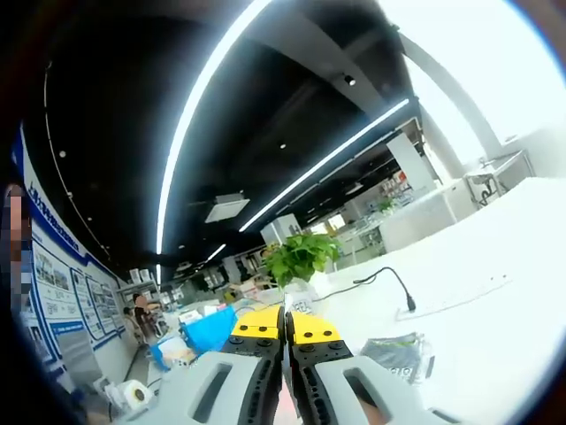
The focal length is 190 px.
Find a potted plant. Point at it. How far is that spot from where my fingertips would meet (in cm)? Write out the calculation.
Where the fingertips would meet: pixel (310, 294), depth ≈ 12.8 cm
Potted plant: pixel (303, 256), depth ≈ 78.9 cm
Forward = object depth - fingertip depth = 78.9 - 12.8 = 66.1 cm
Right of the fingertips ≈ 2.8 cm
Down from the fingertips ≈ 10.7 cm
Total distance = √(forward² + right² + down²) = √(66.1² + 2.8² + 10.7²) = 67.0 cm
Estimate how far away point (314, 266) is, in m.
0.768
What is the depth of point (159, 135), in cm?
172.4
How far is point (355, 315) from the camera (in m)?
0.455
